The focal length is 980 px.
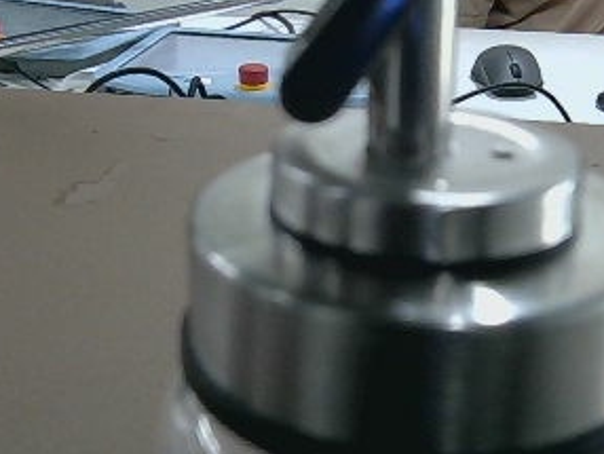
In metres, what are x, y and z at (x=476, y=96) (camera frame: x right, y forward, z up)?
(0.184, 1.023, 0.138)

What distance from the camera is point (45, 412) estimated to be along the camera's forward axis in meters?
0.349

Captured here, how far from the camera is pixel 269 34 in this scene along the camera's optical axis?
44.21 inches

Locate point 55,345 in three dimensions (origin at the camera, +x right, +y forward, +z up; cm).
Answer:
(-9.7, 39.0, -4.7)

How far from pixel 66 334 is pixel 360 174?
0.321 meters

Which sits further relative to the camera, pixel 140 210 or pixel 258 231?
pixel 140 210

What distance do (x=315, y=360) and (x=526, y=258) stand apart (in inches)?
0.89

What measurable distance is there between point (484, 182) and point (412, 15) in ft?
0.058

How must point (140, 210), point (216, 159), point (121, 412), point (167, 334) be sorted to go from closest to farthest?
point (121, 412)
point (167, 334)
point (140, 210)
point (216, 159)

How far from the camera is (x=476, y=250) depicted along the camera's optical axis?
90 millimetres

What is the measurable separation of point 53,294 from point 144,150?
0.179 m

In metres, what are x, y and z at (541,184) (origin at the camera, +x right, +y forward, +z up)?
(0.023, 0.094, 0.004)

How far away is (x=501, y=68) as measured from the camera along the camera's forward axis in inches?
41.43

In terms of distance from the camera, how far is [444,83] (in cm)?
9.7

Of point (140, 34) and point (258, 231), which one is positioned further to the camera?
point (140, 34)

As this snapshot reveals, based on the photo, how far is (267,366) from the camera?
9.1cm

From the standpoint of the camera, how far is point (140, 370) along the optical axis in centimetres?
37.3

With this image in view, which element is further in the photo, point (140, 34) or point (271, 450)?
point (140, 34)

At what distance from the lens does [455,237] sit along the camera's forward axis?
0.090 m

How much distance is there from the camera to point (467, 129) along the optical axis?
107 mm

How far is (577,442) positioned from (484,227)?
22 millimetres

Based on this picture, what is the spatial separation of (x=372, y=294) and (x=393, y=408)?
0.033ft

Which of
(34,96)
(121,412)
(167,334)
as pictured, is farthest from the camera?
(34,96)
